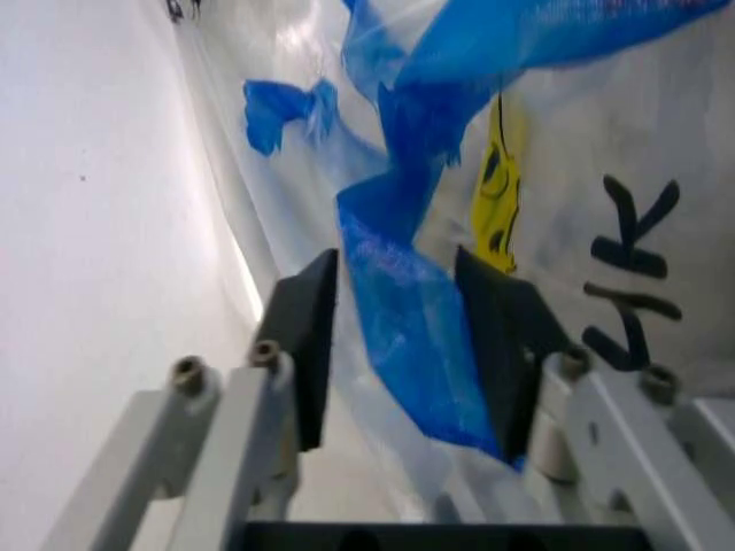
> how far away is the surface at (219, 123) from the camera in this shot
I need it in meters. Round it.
0.25
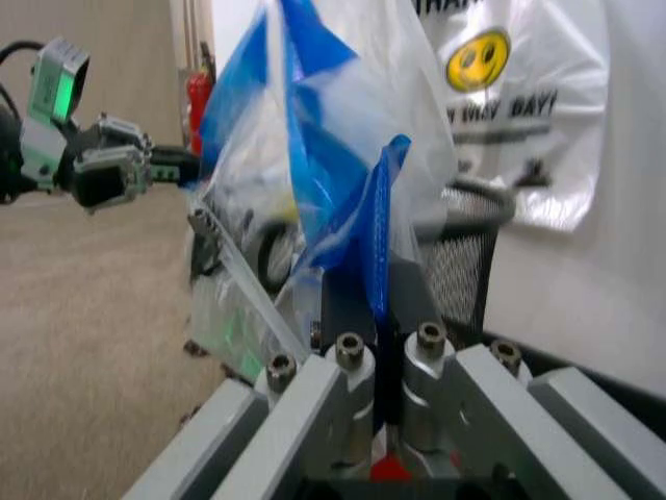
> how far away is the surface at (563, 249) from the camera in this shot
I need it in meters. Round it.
0.46
